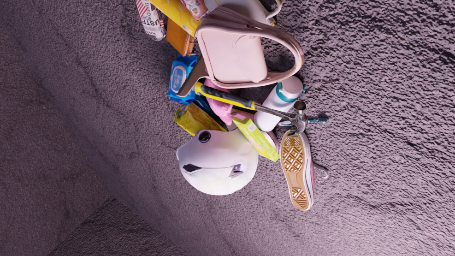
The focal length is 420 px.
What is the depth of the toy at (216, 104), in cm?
124.0
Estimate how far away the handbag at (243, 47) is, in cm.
95.7
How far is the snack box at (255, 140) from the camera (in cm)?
121.8
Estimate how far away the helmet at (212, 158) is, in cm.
129.8
